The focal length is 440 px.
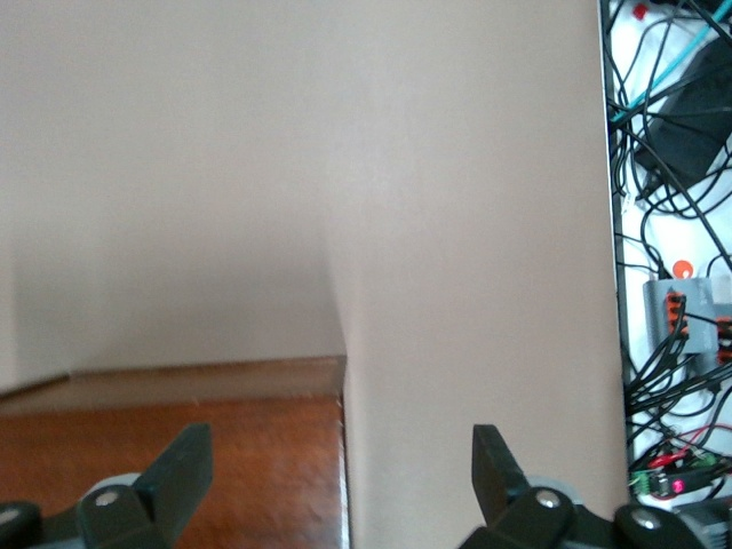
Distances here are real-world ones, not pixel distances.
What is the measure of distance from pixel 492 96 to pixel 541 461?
1.558 ft

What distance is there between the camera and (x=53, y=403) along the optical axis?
1.221ft

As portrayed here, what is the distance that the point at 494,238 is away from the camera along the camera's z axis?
570 mm

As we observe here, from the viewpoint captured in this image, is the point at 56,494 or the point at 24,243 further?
the point at 24,243

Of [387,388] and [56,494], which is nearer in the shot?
[56,494]

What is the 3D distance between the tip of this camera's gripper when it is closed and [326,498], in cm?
20.9

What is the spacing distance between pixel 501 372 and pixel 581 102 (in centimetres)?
37.1

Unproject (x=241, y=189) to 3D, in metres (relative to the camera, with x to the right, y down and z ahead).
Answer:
(-0.162, -0.114, 0.561)

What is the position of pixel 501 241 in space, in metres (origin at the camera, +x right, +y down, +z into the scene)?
(0.170, -0.048, 0.570)

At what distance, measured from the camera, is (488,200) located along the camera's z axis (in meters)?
0.57

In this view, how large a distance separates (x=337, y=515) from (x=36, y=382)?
1.282 ft

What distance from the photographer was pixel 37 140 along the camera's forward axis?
0.55 m

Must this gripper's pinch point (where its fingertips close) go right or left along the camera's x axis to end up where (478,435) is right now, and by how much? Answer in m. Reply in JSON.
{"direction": "right", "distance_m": 0.045}

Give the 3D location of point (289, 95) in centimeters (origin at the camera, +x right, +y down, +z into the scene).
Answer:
(-10.2, -23.6, 56.7)

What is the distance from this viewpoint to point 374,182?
567mm

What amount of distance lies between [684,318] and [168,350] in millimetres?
638

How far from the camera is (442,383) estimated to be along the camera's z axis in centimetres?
56.0

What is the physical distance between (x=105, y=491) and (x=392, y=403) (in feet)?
1.55

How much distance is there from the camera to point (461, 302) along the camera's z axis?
1.854ft

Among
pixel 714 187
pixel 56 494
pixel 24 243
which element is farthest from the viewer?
pixel 714 187

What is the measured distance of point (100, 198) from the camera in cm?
55.5

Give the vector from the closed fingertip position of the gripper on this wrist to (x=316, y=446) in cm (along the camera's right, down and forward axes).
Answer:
(-3.1, 6.8, 17.9)

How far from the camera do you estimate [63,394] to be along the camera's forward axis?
40.8 centimetres

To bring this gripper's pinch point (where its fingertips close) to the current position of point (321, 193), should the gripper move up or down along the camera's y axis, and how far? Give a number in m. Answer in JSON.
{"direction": "up", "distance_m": 0.171}

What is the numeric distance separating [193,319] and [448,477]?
37.7cm

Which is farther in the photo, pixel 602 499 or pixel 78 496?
pixel 602 499

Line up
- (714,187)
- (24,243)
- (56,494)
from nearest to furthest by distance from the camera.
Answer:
(56,494), (24,243), (714,187)
